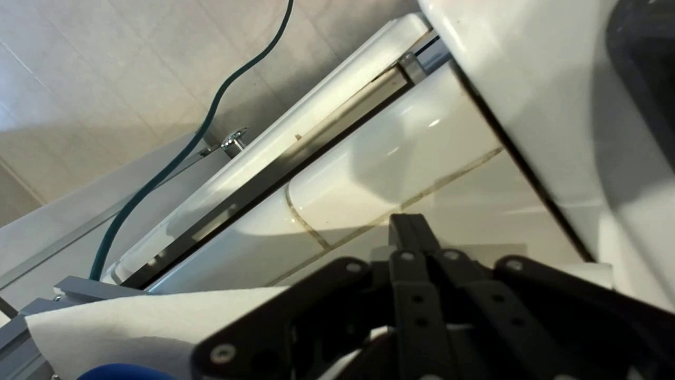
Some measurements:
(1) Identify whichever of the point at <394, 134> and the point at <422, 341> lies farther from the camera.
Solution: the point at <394, 134>
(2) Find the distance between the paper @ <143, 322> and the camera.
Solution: 8.1 inches
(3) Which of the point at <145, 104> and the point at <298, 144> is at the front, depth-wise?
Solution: the point at <298, 144>
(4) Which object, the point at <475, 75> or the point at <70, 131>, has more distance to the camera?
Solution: the point at <70, 131>
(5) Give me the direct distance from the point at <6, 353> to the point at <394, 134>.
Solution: 9.9 inches
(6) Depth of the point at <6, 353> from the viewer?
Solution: 8.8 inches
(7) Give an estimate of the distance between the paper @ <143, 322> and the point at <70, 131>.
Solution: 67.5 inches
